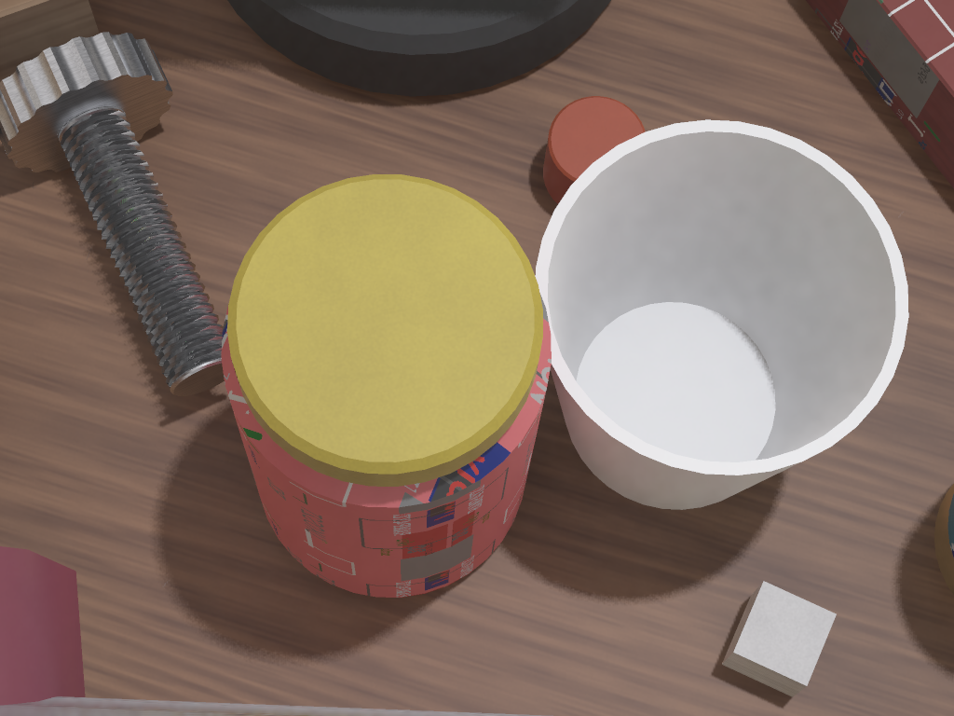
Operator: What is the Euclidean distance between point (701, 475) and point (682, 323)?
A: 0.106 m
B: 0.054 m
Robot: A
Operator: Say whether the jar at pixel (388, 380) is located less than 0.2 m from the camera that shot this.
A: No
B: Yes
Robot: A
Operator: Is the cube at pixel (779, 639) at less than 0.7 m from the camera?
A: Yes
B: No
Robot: A
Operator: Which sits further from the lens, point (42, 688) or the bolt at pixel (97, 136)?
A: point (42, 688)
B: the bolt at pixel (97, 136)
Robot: B
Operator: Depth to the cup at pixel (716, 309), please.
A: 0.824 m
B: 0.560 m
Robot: B
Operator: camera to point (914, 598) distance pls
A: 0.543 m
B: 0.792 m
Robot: A
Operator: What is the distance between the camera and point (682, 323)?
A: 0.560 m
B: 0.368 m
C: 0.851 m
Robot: A
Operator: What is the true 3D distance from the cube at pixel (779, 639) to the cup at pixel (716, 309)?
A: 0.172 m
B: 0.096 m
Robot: B
